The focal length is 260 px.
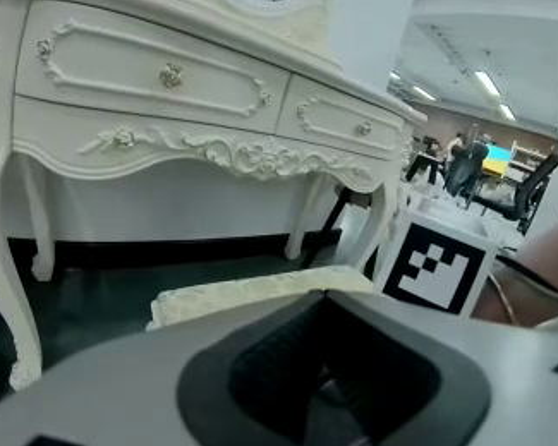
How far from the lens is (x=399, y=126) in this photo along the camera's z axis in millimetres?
582

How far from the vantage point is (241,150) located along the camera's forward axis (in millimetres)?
435

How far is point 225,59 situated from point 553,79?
4991mm

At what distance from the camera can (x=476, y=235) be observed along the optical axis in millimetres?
132

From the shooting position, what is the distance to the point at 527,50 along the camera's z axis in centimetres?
193.9

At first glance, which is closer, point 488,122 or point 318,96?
point 318,96

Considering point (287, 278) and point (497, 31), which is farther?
point (497, 31)

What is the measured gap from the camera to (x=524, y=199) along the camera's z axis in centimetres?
148.9

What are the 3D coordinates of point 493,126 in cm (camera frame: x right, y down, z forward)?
(520.6, -214.0, 471.1)

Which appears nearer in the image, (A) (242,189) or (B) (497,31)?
(A) (242,189)

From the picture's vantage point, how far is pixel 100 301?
75.5cm

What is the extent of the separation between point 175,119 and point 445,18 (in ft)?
11.905

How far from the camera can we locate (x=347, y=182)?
0.604 m

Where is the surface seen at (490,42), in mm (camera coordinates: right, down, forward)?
(2879, -2363, 2260)

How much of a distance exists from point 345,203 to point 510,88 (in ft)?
17.288

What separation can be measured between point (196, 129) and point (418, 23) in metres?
3.919

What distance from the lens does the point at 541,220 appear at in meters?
1.694

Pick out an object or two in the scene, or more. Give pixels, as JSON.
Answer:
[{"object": "seat", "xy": [260, 299]}]
